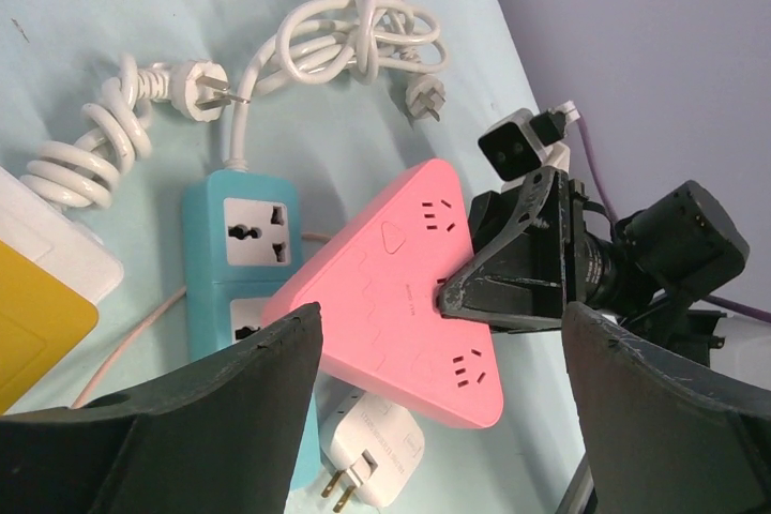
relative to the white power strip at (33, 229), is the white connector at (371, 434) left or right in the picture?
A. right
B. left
A

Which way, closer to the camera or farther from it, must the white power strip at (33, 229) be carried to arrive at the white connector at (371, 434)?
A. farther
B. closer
A

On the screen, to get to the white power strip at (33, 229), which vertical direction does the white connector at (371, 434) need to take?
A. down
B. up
B

